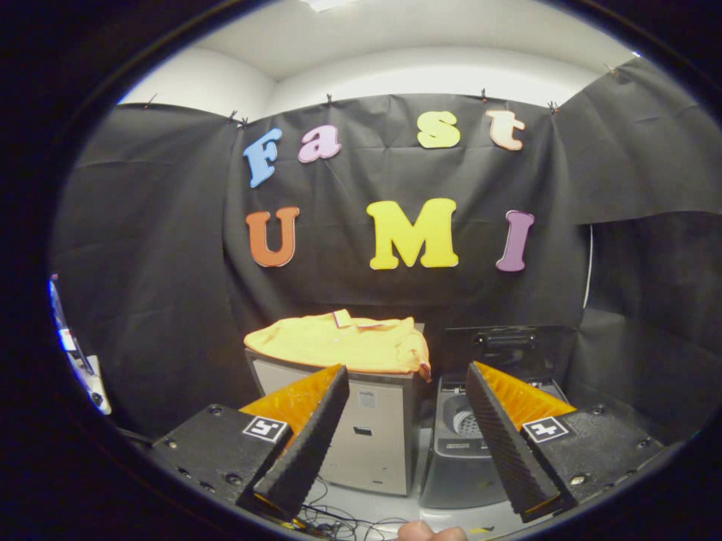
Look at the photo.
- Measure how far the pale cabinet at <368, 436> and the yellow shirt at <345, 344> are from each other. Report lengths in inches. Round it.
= 10
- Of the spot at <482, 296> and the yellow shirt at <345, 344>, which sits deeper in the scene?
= spot at <482, 296>
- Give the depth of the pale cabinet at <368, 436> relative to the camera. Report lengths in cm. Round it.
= 42
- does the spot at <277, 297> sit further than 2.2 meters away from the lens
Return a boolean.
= False
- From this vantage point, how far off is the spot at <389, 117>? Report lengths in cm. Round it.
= 92
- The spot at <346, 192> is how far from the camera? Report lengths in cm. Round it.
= 98
